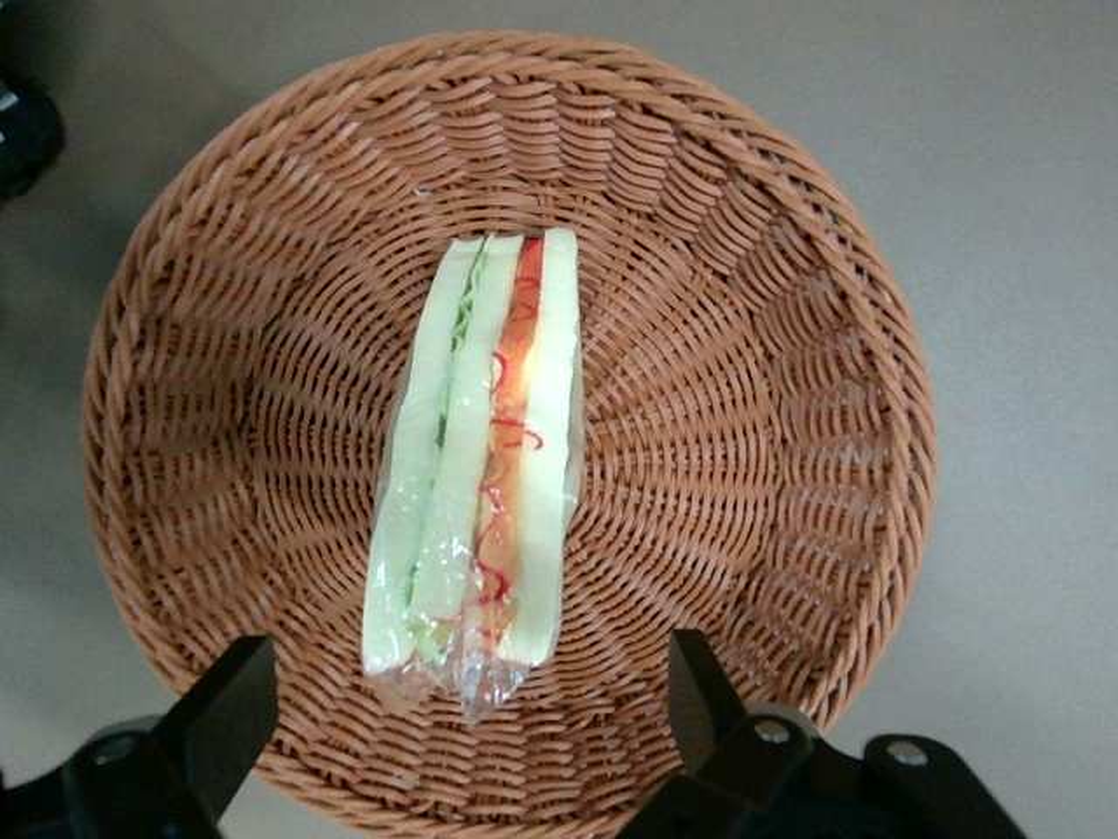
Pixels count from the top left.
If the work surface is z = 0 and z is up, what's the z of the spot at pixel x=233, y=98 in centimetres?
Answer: 0 centimetres
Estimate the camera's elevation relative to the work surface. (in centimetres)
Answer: 28 centimetres
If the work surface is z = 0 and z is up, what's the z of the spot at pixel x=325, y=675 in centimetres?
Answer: 2 centimetres
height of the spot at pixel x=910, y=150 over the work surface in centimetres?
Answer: 0 centimetres
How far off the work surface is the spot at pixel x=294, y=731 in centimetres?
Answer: 4 centimetres
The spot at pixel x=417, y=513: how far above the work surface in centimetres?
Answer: 11 centimetres
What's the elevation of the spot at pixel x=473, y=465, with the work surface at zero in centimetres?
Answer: 10 centimetres
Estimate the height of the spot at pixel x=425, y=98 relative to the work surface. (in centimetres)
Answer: 5 centimetres
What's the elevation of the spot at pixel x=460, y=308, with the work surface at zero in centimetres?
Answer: 6 centimetres
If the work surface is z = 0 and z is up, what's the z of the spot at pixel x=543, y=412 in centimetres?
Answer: 9 centimetres
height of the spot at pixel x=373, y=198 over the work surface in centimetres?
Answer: 2 centimetres
